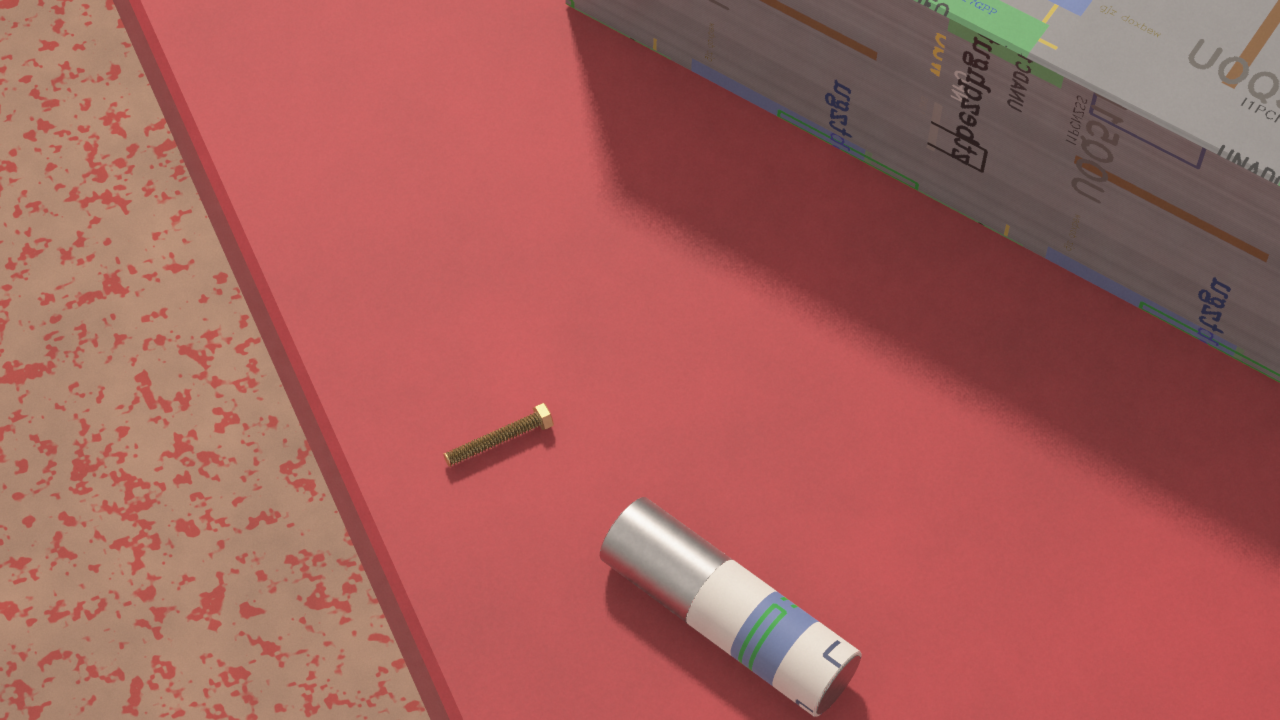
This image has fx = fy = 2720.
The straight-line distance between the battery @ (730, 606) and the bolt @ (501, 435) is 0.06 m.
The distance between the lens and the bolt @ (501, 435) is 0.52 m.
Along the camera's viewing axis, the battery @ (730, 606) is 0.49 m out.
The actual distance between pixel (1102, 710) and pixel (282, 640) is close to 1.07 m.
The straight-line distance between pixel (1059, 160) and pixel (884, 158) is 0.04 m.
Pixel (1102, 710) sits 0.49 m from the camera.
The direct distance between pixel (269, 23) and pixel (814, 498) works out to 0.16 m.
